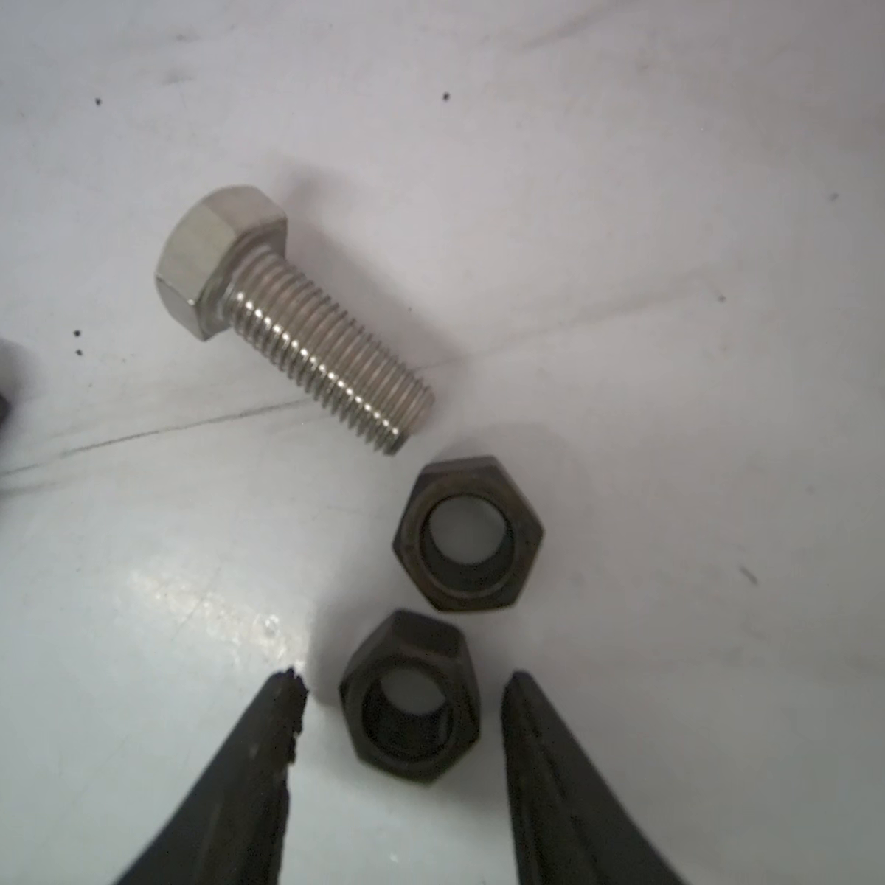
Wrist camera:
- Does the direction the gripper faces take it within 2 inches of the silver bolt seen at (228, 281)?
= No
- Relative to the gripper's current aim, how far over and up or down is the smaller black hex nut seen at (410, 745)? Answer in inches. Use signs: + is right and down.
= +0.2, +0.2
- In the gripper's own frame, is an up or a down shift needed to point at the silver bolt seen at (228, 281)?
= up
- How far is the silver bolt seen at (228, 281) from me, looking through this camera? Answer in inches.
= 3.3
